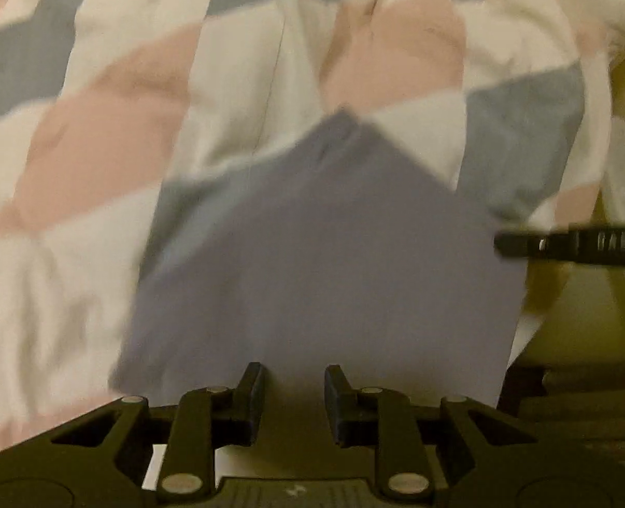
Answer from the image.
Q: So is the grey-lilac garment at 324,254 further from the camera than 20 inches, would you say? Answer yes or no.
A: no
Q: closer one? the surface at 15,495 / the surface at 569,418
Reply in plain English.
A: The surface at 15,495 is in front.
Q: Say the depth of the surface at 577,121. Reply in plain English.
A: Looks like 10.6 inches.
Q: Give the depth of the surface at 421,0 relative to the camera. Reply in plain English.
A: Approximately 11.0 inches.
